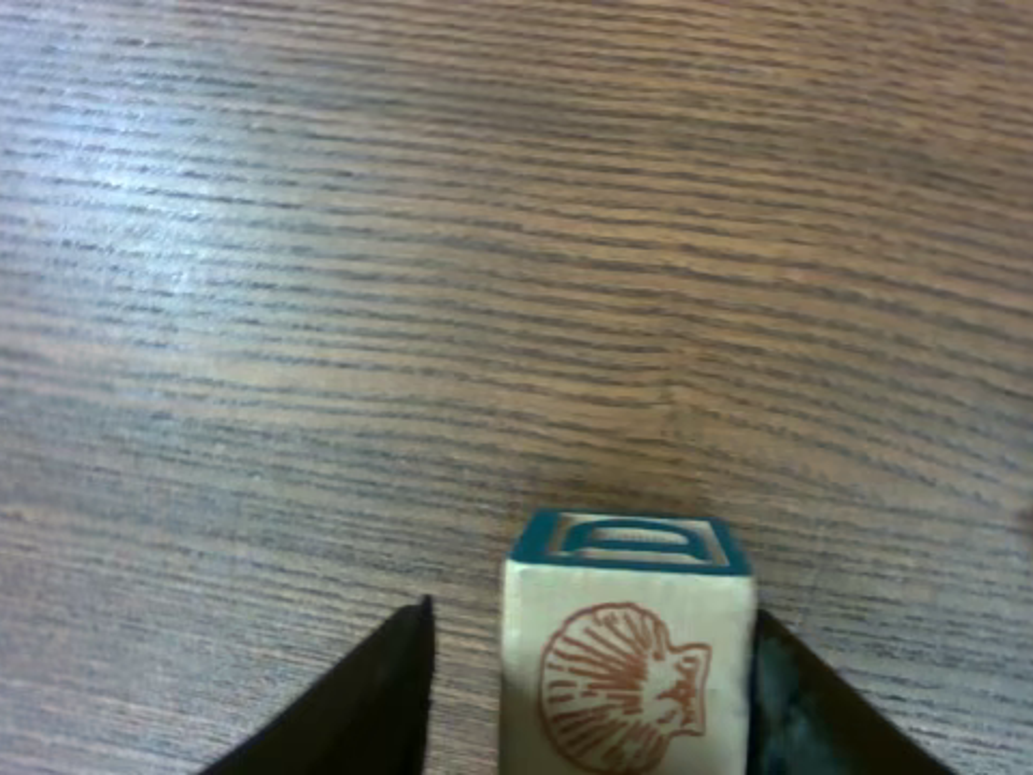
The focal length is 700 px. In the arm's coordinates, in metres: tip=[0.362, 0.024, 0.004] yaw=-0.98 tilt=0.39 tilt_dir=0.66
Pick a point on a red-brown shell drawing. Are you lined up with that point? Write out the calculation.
Red-brown shell drawing: at (623, 681)
Going straight down, the gripper lands at: (583, 642)
Gap right in the image ≈ 0.005 m
Gap up in the image ≈ 0.002 m
Image right, in the arm's axes = (cos(yaw), sin(yaw)) = (cos(-0.98), sin(-0.98)) = (0.557, -0.830)
Image up, in the arm's axes = (-sin(yaw), cos(yaw)) = (0.830, 0.557)
Move = gap right × image right + gap up × image up = 0.005 × (0.557, -0.830) + 0.002 × (0.830, 0.557) = (0.004, -0.003) m
Goal = tip + move = (0.362, 0.024) + (0.004, -0.003) = (0.366, 0.021) m
Distance to move = √(0.004² + (-0.003)²) = 0.005 m
Lined up (within 0.02 m)? 0.005 < 0.02, so yes
